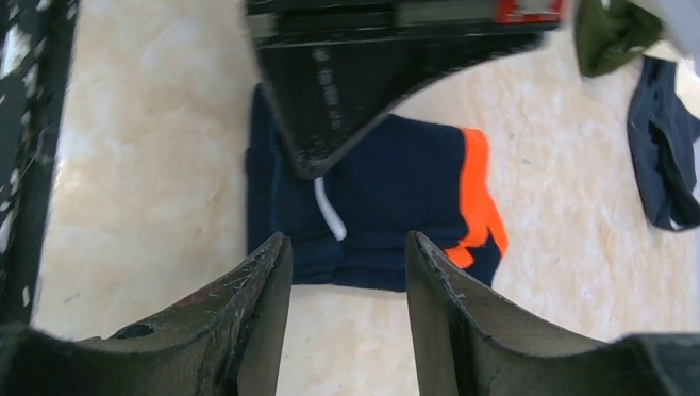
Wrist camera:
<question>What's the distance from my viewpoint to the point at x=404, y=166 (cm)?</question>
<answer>26.0 centimetres</answer>
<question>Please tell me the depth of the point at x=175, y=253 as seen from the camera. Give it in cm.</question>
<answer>20.3 centimetres</answer>
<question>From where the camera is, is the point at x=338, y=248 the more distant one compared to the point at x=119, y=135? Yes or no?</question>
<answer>yes</answer>
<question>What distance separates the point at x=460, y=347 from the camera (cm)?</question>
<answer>7.5 centimetres</answer>
